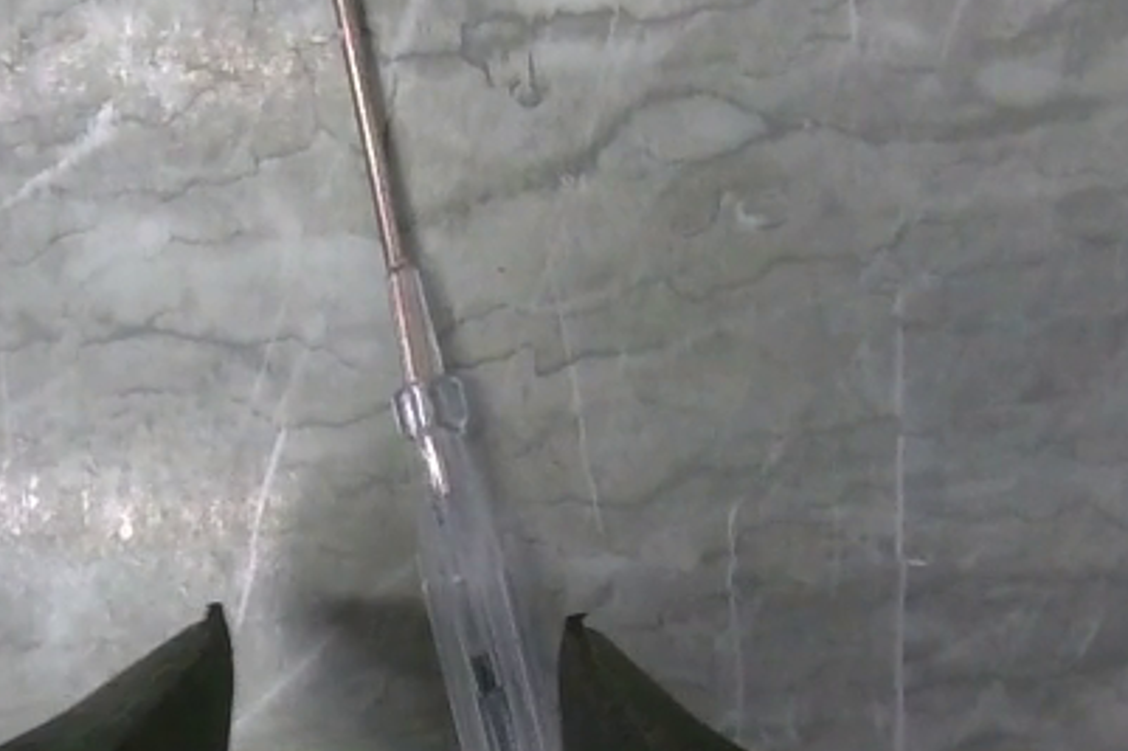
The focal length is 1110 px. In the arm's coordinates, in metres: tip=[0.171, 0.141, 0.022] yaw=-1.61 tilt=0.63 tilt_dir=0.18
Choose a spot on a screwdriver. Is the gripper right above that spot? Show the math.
Screwdriver: at (502, 693)
Where the gripper would land: (413, 608)
Gap right in the picture: about 0.013 m
Gap up in the picture: about -0.012 m
Picture right, in the arm's axes = (cos(yaw), sin(yaw)) = (cos(-1.61), sin(-1.61)) = (-0.039, -0.999)
Picture up, in the arm's axes = (-sin(yaw), cos(yaw)) = (0.999, -0.039)
Move = gap right * picture right + gap up * picture up = 0.013 * (-0.039, -0.999) + (-0.012) * (0.999, -0.039) = (-0.012, -0.013) m
Goal = tip + move = (0.171, 0.141) + (-0.012, -0.013) = (0.159, 0.128) m
Length of the move = sqrt((-0.012)^2 + (-0.013)^2) = 0.018 m
Lined up (within 0.02 m)? 0.018 < 0.02, so yes
